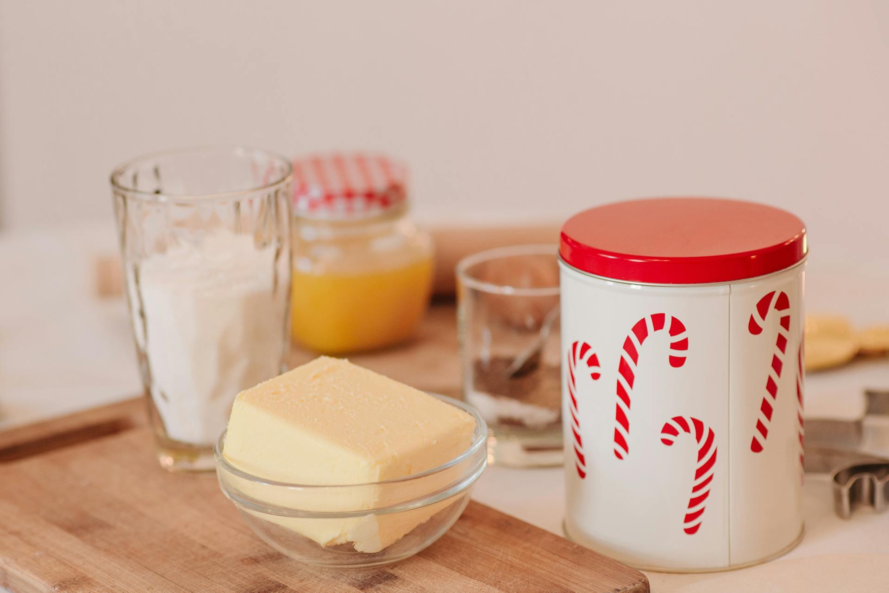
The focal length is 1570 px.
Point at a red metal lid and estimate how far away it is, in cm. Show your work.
Location: (682, 241)
Endpoints: (561, 242), (804, 239)
Span in the image = sqrt((804 - 561)^2 + (242 - 239)^2) = 243 px
True span ≈ 9.8 cm
Depth = focal length * true span / span in the image = 1570 * 9.8 / 243 = 63.3 cm
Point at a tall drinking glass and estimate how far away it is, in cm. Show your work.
Location: (204, 286)
Endpoints: (197, 467), (210, 150)
Span in the image = sqrt((210 - 197)^2 + (467 - 150)^2) = 317 px
True span ≈ 15.3 cm
Depth = focal length * true span / span in the image = 1570 * 15.3 / 317 = 75.8 cm
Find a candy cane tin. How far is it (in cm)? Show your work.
Location: (683, 382)
Endpoints: (680, 198), (685, 568)
Span in the image = sqrt((685 - 680)^2 + (568 - 198)^2) = 370 px
True span ≈ 15.0 cm
Depth = focal length * true span / span in the image = 1570 * 15.0 / 370 = 63.6 cm
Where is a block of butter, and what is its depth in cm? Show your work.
Location: (344, 449)
Endpoints: (228, 431), (458, 469)
Span in the image = sqrt((458 - 228)^2 + (469 - 431)^2) = 233 px
True span ≈ 9.4 cm
Depth = focal length * true span / span in the image = 1570 * 9.4 / 233 = 63.3 cm
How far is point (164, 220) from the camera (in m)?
0.75
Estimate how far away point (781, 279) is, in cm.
62.4
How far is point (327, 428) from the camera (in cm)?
62.7
